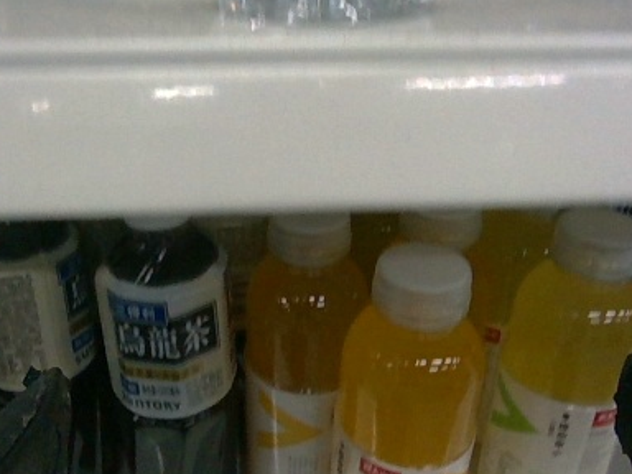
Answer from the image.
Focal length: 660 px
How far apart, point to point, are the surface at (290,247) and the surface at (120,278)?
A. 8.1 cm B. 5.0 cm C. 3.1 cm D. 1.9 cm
A.
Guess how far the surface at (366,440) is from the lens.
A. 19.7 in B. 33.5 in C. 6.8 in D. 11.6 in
D.
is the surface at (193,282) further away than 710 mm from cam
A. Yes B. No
B.
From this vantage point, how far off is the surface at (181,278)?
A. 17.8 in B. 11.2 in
B.
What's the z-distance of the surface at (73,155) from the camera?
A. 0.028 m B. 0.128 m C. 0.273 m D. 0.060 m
B.
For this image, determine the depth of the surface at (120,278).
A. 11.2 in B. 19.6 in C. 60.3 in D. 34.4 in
A.
